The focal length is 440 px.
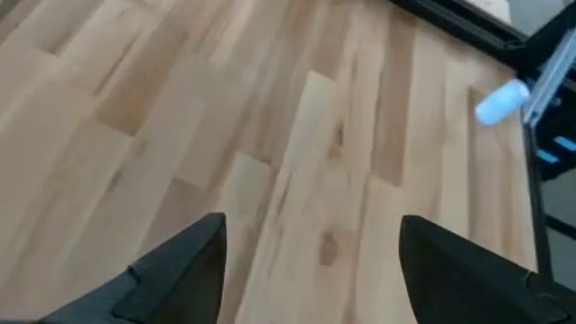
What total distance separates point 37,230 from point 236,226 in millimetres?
151

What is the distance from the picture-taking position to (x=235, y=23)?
1.619ft

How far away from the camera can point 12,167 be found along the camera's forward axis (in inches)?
12.93

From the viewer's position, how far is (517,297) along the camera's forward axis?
0.218 ft

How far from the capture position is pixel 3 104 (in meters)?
0.348

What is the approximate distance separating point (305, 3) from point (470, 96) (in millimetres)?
256

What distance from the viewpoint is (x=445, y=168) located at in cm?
51.5

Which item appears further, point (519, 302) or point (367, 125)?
point (367, 125)

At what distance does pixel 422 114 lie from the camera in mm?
545

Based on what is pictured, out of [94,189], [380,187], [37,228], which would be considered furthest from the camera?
[380,187]

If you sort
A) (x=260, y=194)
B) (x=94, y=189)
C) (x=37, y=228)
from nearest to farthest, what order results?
(x=37, y=228) < (x=94, y=189) < (x=260, y=194)

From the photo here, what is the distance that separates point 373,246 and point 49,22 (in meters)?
0.367

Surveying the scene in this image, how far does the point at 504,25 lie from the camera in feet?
2.250

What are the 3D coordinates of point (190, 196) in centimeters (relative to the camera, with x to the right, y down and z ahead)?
(-8.3, 2.9, 37.5)

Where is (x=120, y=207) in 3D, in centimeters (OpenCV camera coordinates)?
(-13.2, 3.6, 34.7)

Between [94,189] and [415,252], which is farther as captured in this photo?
[94,189]

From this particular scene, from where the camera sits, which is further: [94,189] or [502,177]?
[502,177]

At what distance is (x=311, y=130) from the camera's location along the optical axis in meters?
0.464

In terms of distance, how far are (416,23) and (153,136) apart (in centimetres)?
43.1

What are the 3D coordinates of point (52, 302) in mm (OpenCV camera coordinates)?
(-161, 96, 298)

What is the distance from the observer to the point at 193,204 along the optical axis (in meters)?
0.372

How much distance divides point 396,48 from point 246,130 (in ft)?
0.891

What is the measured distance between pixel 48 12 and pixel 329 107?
0.292 meters
